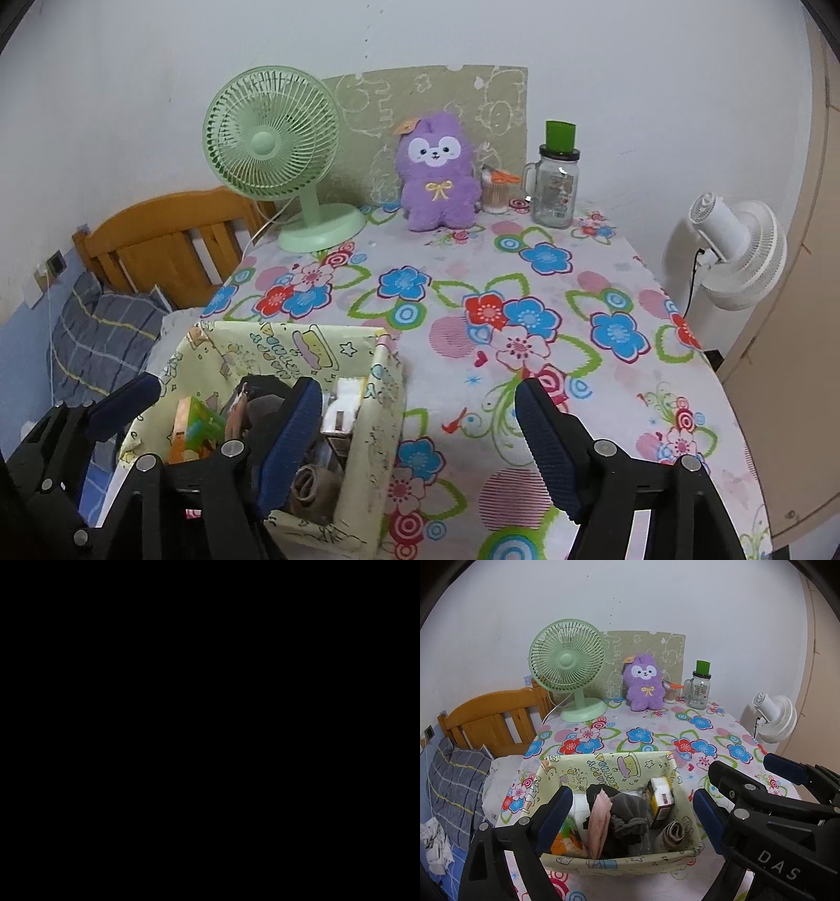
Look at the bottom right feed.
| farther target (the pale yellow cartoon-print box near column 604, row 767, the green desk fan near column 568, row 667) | The green desk fan. |
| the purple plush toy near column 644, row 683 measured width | 0.128 metres. |
